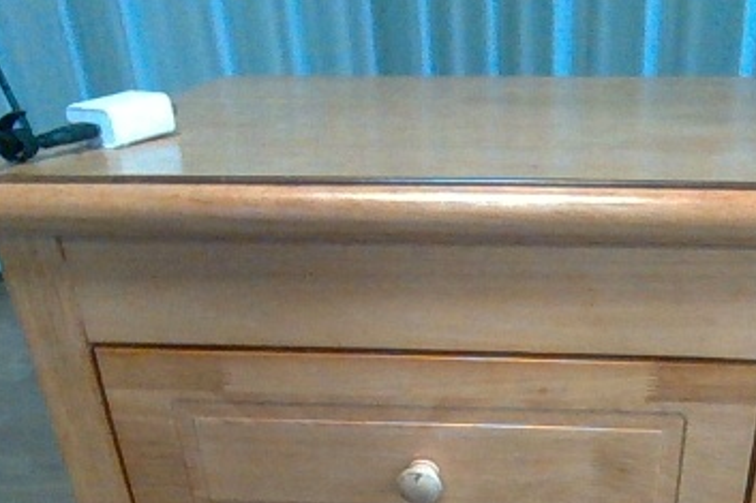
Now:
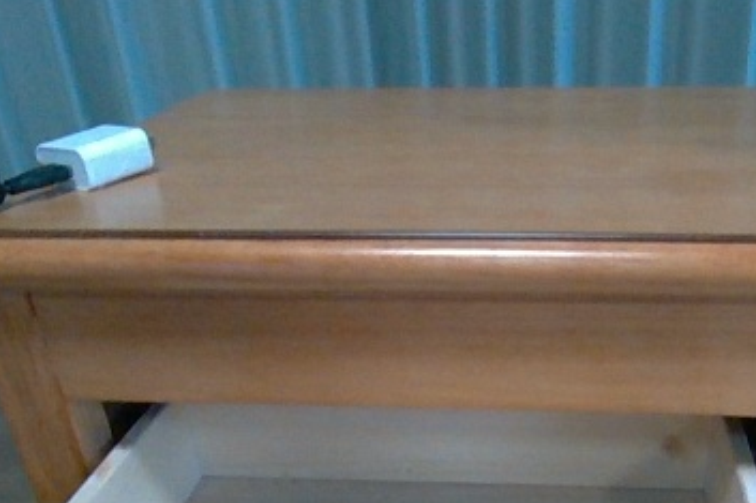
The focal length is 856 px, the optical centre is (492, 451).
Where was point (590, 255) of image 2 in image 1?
[581, 200]
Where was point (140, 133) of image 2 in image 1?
[164, 98]
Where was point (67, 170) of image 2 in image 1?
[95, 128]
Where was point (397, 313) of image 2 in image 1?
[402, 257]
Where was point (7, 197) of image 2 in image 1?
[40, 151]
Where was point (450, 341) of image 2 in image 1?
[452, 284]
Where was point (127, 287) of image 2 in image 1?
[152, 230]
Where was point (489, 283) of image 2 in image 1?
[488, 226]
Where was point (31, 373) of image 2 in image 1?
[58, 315]
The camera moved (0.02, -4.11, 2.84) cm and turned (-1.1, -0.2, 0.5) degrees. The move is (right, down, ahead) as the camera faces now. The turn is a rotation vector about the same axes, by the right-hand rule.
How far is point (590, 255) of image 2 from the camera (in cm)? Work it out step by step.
Match in image 1: (581, 200)
Lens distortion: small
Without the rotation = (581, 200) rotated by (1.1, 0.2, -0.5) degrees = (582, 181)
Disparity in y = 181 - 255 = -74 px
Pixels from centre = 181 - 451 = -270 px
Depth = (focal length * move down - pixels from centre * move ahead) / disparity = (856 * (-4.11) - (-270) * 2.84) / (-74) = (-3518.16 - (-766.8)) / (-74) = -2751.36 / (-74) = 37.2 cm
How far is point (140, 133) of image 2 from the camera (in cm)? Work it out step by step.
Match in image 1: (164, 98)
Lens distortion: small
Without the rotation = (164, 98) rotated by (1.1, 0.2, -0.5) degrees = (162, 82)
Disparity in y = 82 - 133 = -51 px
Pixels from centre = 82 - 451 = -369 px
Depth = (focal length * move down - pixels from centre * move ahead) / disparity = (856 * (-4.11) - (-369) * 2.84) / (-51) = (-3518.16 - (-1047.96)) / (-51) = -2470.2 / (-51) = 48.4 cm
